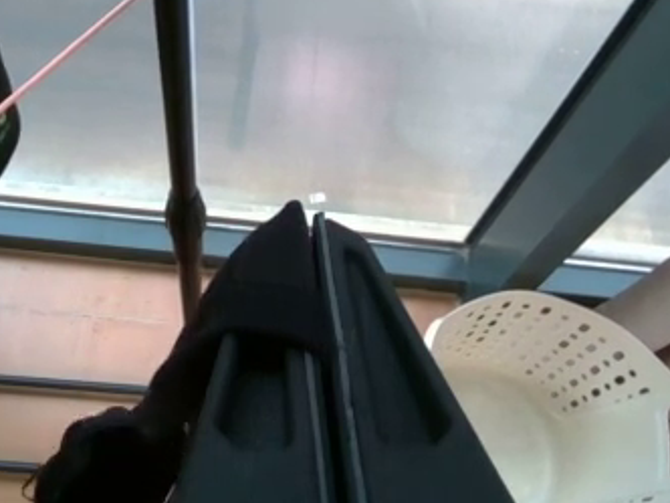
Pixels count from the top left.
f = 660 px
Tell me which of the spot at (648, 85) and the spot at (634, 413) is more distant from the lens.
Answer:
From the camera's viewpoint, the farther of the spot at (648, 85) and the spot at (634, 413) is the spot at (634, 413).
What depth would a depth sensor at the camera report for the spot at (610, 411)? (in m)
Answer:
The distance from the camera to the spot at (610, 411) comes out to 1.21 m.
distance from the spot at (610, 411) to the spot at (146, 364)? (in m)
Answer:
Between the spot at (610, 411) and the spot at (146, 364), the distance is 0.87 m.
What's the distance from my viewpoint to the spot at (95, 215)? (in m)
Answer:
In this image, the depth of the spot at (95, 215) is roughly 1.38 m.
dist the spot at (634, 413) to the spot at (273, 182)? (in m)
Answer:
Between the spot at (634, 413) and the spot at (273, 182), the distance is 0.77 m.
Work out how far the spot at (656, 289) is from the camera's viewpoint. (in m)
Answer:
In camera coordinates, the spot at (656, 289) has a depth of 1.11 m.
